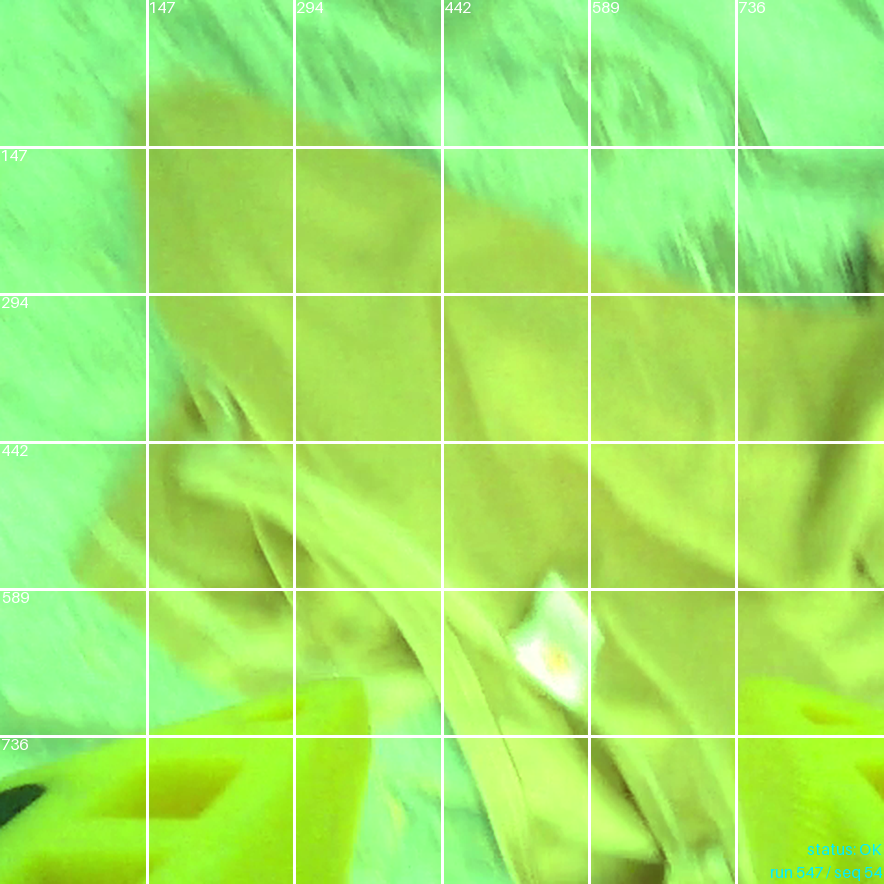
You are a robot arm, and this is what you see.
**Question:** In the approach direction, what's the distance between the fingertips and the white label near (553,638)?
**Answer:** 0.109 metres

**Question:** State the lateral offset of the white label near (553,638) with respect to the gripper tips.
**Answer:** 0.002 metres right

